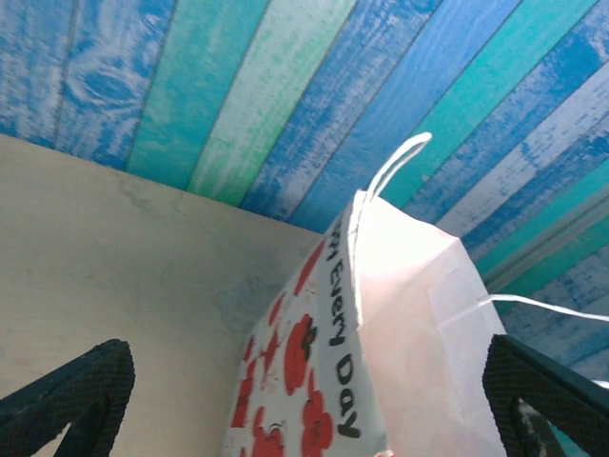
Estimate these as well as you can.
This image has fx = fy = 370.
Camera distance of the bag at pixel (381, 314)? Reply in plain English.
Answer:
The bag at pixel (381, 314) lies at roughly 39 cm from the camera.
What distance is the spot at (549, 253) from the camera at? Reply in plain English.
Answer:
The spot at (549, 253) sits 82 cm from the camera.
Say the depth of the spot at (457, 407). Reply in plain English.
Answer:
The range from the camera to the spot at (457, 407) is 29 cm.
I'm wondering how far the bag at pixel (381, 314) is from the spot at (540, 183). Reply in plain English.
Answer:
The 3D distance between the spot at (540, 183) and the bag at pixel (381, 314) comes to 53 cm.
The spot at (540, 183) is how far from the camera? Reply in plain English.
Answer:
The estimated depth of the spot at (540, 183) from the camera is 71 cm.
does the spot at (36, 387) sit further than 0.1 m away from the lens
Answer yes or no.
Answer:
no
